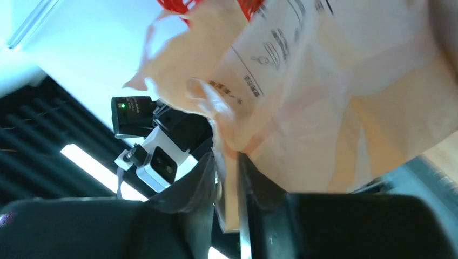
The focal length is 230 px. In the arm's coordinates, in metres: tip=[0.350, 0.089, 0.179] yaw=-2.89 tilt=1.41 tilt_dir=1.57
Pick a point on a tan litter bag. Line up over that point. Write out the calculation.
Tan litter bag: pixel (327, 96)
Where the gripper would land: (245, 141)
Offset right in the image ≈ 0.003 m
Offset up in the image ≈ -0.008 m, after correcting for the viewing angle (in raw pixels, the point is above the landing spot)
Image right, in the arm's axes = (cos(yaw), sin(yaw)) = (cos(-2.89), sin(-2.89)) = (-0.969, -0.249)
Image up, in the arm's axes = (-sin(yaw), cos(yaw)) = (0.249, -0.969)
Move = offset right × image right + offset up × image up = 0.003 × (-0.969, -0.249) + (-0.008) × (0.249, -0.969) = (-0.005, 0.007) m
New position = tip + move = (0.350, 0.089) + (-0.005, 0.007) = (0.345, 0.096) m
Length of the move = √((-0.005)² + 0.007²) = 0.009 m
Lined up to begin with (within 0.02 m)? 0.009 < 0.02, so yes
